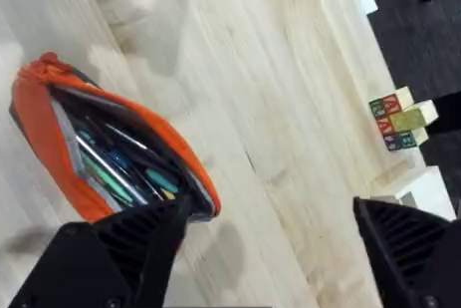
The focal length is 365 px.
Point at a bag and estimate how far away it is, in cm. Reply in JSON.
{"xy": [178, 159], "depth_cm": 35.3}
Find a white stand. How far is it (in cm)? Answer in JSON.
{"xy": [426, 194], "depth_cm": 57.1}
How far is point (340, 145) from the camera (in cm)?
56.4
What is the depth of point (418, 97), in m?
2.011
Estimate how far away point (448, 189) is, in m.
2.041
